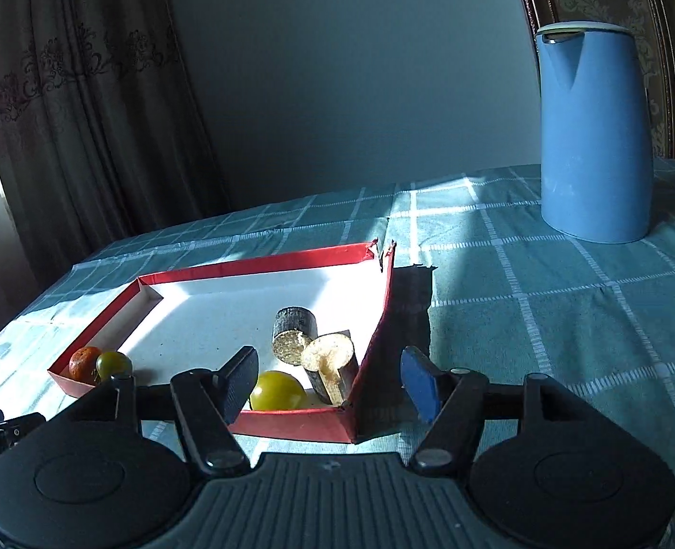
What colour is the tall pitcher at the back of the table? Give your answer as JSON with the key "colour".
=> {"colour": "blue"}
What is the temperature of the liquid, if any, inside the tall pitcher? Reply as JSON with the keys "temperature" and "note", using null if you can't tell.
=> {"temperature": null, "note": "I can't tell from a photo whether there is liquid inside or how warm it is."}
The yellow-green tomato at pixel column 279, row 392 is how far from the camera? Reply in plain English.
=> Relative to the camera, the yellow-green tomato at pixel column 279, row 392 sits at a depth of 20.8 cm.
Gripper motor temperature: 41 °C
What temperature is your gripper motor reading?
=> My gripper motor is reading 41 °C.
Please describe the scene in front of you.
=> I see a table covered with a checked cloth, with sunlight falling across parts of it. A shallow open box with a white inside holds a few small round fruits that look like tomatoes and a couple of short, dark-sided pieces with pale ends. A tall pitcher stands to the right, a dark curtain hangs on the left, and my gripper is in the foreground.
